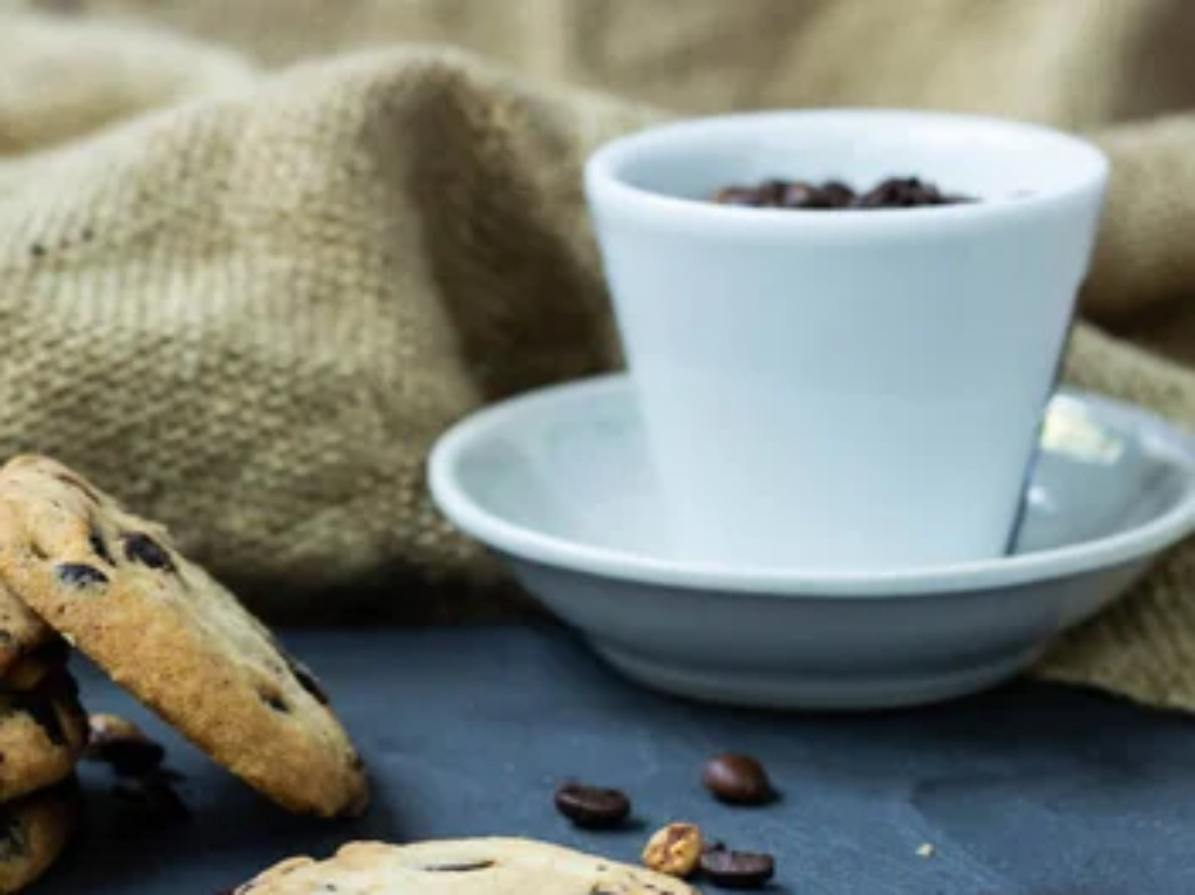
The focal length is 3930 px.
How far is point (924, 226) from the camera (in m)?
0.524
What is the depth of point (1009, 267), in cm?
53.0
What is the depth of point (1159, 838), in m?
0.516
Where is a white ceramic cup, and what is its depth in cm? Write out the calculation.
Location: (846, 328)
Edge pixels: (641, 410), (1097, 212)
Size in pixels = √((1097 - 641)² + (410 - 212)²) = 497 px
Real size ≈ 6.9 cm
Depth = focal length × real size / size in pixels = 3930 × 6.9 / 497 = 54.6 cm
